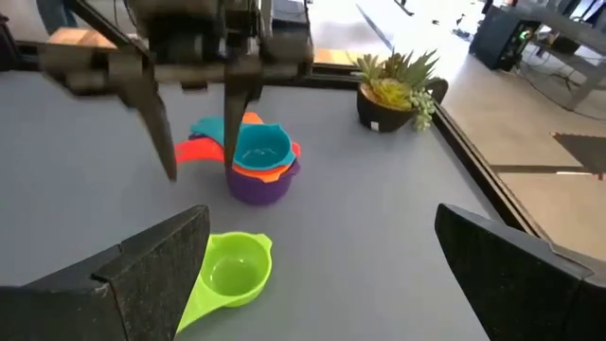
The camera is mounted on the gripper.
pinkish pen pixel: Not in the image
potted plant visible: 1
